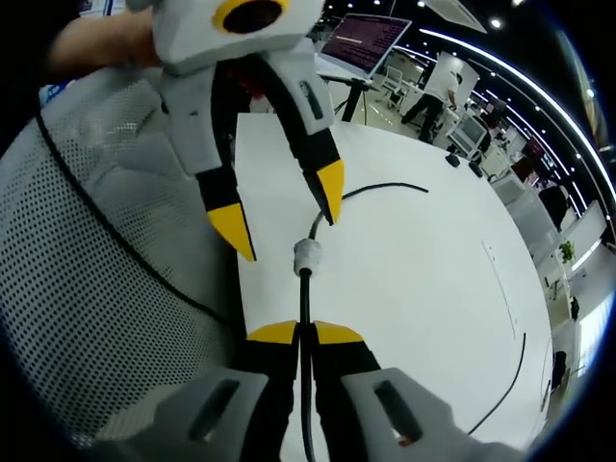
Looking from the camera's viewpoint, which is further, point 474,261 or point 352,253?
point 474,261

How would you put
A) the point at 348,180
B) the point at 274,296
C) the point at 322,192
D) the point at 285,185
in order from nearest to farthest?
the point at 322,192
the point at 274,296
the point at 285,185
the point at 348,180

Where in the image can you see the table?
[415, 269]

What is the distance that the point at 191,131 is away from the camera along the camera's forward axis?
0.081m

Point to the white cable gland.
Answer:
[307, 253]

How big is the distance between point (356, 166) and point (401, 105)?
4.308m

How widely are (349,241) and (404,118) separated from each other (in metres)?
3.931

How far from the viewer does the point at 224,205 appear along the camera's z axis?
11.8cm

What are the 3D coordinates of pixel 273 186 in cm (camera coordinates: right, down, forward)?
(-5.5, -7.4, 31.1)

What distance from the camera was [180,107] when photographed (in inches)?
2.82

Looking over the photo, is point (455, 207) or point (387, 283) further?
point (455, 207)

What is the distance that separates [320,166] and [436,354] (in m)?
0.292

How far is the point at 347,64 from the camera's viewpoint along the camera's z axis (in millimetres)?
447

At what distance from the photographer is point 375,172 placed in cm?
40.7

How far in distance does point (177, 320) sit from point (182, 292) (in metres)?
0.027

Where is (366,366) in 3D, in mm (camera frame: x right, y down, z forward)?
(22, 52, 65)

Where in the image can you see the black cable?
(305, 299)

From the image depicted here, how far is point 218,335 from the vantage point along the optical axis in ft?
0.573

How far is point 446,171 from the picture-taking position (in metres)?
0.556

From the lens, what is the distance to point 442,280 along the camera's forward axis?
28.8 centimetres
